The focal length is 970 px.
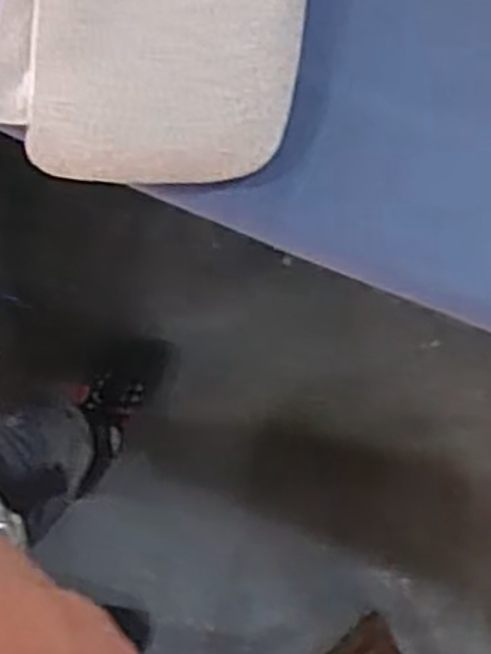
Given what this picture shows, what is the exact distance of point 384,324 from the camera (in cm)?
150.1

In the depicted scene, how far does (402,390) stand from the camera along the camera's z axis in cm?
149.8

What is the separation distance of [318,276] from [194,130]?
80.0 cm

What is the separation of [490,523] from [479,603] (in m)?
0.121

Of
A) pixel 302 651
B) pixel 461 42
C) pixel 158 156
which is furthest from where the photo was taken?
pixel 302 651

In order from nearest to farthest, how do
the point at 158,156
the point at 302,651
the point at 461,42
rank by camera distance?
the point at 158,156 < the point at 461,42 < the point at 302,651

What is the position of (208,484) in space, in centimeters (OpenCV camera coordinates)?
(-5.4, 22.8, 148.9)

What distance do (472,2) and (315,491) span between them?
858mm

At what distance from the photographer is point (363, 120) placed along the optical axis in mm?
782

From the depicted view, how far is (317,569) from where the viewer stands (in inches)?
56.49

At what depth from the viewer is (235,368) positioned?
152.4cm

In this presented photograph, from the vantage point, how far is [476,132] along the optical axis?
78.0cm

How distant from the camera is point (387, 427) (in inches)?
59.06

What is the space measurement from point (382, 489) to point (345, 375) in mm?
175

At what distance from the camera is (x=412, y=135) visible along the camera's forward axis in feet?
2.557

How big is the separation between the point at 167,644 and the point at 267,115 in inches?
36.23

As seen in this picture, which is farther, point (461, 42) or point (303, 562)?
point (303, 562)

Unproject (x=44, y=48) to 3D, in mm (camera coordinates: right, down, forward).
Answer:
(-159, -219, 750)

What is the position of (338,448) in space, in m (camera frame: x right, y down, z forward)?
(0.141, 0.180, 1.509)

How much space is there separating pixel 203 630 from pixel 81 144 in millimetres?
893

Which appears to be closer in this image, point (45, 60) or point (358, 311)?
point (45, 60)

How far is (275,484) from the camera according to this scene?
1.519 meters

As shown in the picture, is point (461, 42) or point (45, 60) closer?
point (45, 60)
